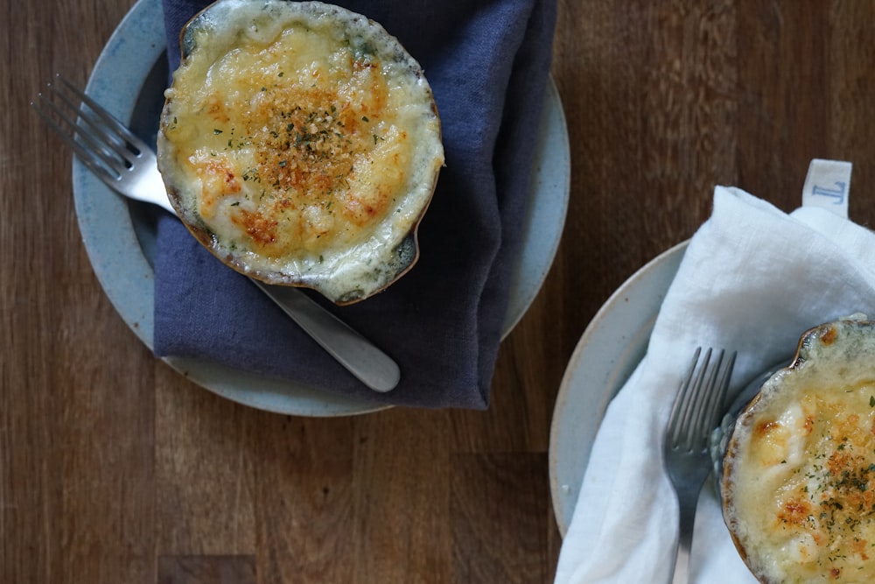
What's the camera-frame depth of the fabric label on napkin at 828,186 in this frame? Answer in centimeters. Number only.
53.1
